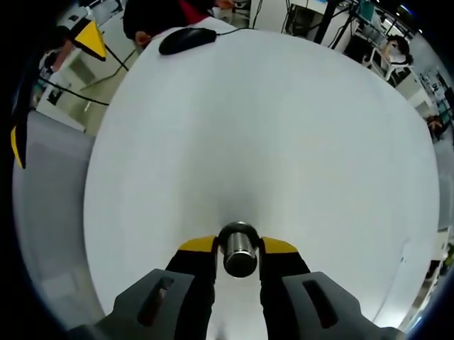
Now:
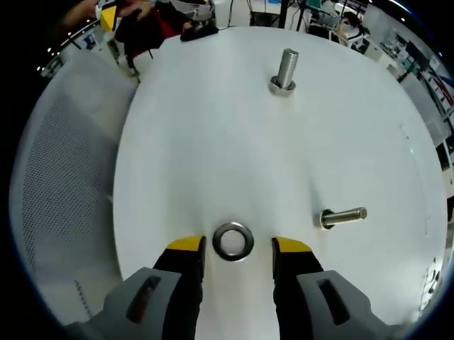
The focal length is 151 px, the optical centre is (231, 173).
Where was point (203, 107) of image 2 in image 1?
[135, 239]
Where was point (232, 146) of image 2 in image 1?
hidden
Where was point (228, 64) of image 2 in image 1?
[182, 149]
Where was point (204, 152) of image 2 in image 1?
hidden
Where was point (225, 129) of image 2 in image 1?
hidden
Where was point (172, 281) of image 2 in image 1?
on the gripper
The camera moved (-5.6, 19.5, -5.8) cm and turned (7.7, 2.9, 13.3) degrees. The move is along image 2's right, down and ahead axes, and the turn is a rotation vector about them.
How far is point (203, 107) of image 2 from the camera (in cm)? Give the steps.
Match in image 1: (135, 239)
Lens distortion: too large to triangulate
Depth by eye ≈ 17.1 cm
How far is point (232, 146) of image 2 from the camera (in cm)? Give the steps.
Match in image 1: hidden, so can't triangulate
Depth by eye ≈ 15.0 cm
